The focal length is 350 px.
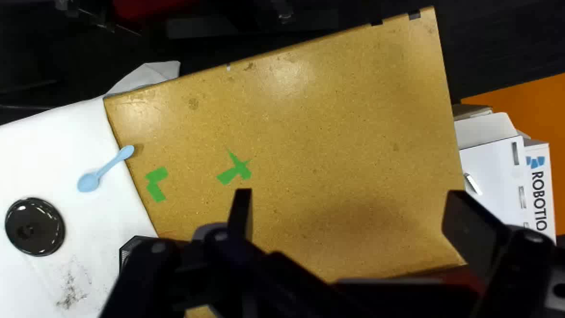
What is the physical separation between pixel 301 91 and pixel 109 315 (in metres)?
0.559

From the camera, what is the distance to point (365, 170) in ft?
2.091

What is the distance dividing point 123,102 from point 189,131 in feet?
0.422

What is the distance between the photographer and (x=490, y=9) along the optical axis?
122.4 centimetres

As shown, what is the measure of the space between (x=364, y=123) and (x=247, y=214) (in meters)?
0.518

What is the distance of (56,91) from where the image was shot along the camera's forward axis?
133.5cm

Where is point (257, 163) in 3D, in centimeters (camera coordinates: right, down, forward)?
(-4.6, 0.9, 64.8)

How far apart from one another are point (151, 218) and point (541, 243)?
669 mm

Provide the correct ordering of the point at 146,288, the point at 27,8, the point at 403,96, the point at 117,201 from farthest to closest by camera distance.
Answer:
the point at 27,8
the point at 117,201
the point at 403,96
the point at 146,288

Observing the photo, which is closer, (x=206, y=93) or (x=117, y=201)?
(x=206, y=93)

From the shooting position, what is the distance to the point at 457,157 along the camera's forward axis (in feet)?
2.034

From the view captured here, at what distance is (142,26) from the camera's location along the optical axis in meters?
1.258

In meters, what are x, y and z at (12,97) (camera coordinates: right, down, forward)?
(-1.019, -0.232, 1.345)

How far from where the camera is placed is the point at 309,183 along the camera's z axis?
65.0 cm

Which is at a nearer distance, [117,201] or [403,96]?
[403,96]

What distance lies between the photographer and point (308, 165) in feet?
2.108

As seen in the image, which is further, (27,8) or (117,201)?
(27,8)

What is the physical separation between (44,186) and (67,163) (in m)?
0.068

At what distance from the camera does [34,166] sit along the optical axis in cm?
67.0

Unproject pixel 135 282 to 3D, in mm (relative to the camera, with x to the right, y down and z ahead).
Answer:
(-38, 32, 93)

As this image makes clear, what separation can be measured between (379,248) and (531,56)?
41.53 inches

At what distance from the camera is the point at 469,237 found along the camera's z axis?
0.139 metres

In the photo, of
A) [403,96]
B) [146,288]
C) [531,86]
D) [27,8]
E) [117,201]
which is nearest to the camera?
[146,288]
